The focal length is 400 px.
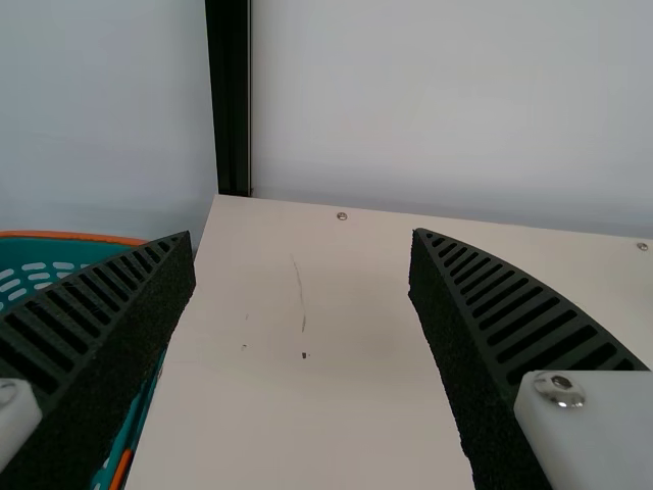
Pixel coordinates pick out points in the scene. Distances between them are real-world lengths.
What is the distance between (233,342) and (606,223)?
60.4 cm

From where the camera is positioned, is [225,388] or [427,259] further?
[225,388]

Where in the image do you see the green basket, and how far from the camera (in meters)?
[61,266], 0.577 meters

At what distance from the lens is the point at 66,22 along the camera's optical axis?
44.3 centimetres

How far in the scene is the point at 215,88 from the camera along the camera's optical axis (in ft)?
1.452

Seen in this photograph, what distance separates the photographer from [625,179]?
57.4 cm

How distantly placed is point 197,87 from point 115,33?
10.2 centimetres

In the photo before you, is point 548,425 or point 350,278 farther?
point 350,278

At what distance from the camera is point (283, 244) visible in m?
0.501

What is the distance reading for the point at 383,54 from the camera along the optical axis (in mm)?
464

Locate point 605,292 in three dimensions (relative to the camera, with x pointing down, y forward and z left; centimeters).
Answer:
(6.9, 50.7, -35.9)

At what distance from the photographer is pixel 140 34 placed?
449mm

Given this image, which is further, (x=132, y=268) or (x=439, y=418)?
(x=439, y=418)

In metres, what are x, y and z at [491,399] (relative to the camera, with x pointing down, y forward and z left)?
(0.032, 0.078, -0.033)

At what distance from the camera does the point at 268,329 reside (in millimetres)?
416

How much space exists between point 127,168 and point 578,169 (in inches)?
25.65

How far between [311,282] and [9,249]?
1.383 ft

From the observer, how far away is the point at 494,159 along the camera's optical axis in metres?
0.558
